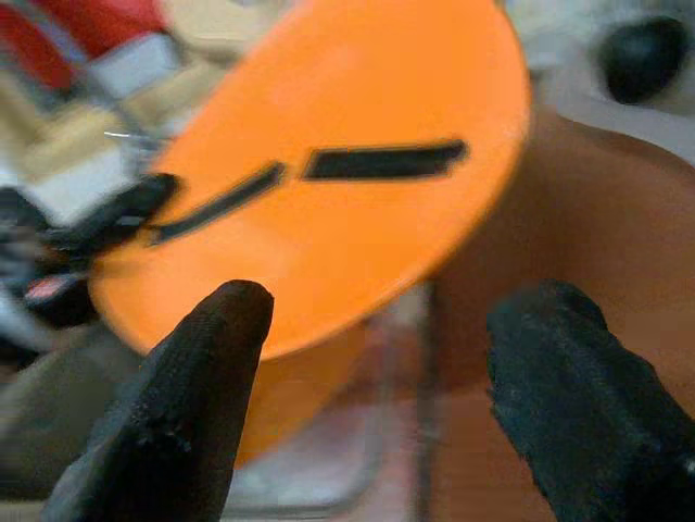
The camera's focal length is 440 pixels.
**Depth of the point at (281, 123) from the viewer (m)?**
roughly 0.241 meters

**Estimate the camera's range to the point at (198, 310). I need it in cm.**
roughly 8.4 centimeters

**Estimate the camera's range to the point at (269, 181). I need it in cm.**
roughly 22.1 centimeters

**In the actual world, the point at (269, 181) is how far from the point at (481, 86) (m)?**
roughly 0.113 meters

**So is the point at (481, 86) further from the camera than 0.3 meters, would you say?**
nope

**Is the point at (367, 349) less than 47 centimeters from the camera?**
yep

